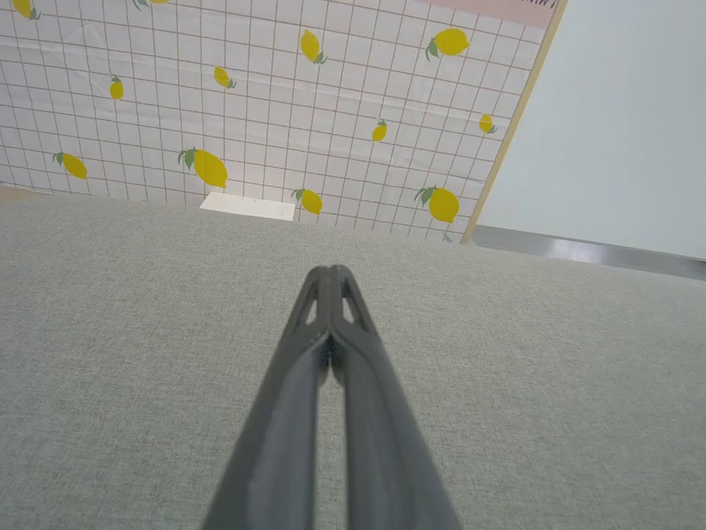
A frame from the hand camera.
- Checking: how far is the point at column 476, row 85 from my camera right now, in mm?
- Roughly 766 mm
- Checking: how far is the point at column 662, row 235 from my camera right now, in mm?
- Roughly 1251 mm
- Checking: how far is the point at column 575, row 124 from my camera right now, in mm?
- Roughly 1011 mm
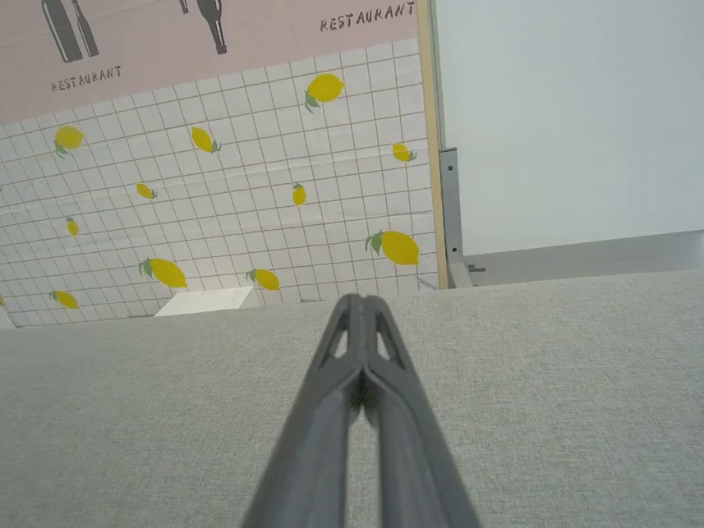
- Checking: how far is the point at column 219, row 404 from my camera right now, in mm?
- Roughly 297 mm
- Checking: how far is the point at column 618, row 303 from my camera right now, in mm?
- Roughly 344 mm
- Checking: how far is the point at column 250, row 425 from my camera right now, in mm?
- Roughly 273 mm
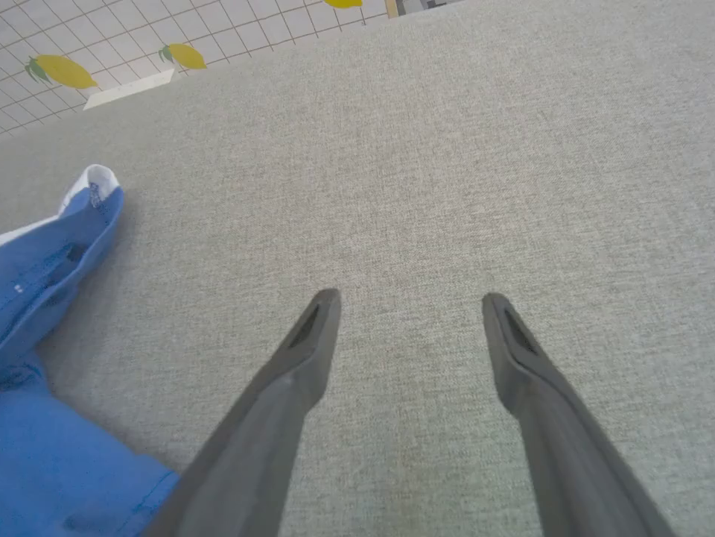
- Checking: how far is the point at column 391, row 168 from my camera right now, in mm?
- Roughly 188 mm
- Checking: how far is the point at column 437, row 203 from my camera right now, in mm?
- Roughly 169 mm
- Checking: how far is the point at column 397, row 89 from my camera right now, in mm?
- Roughly 222 mm
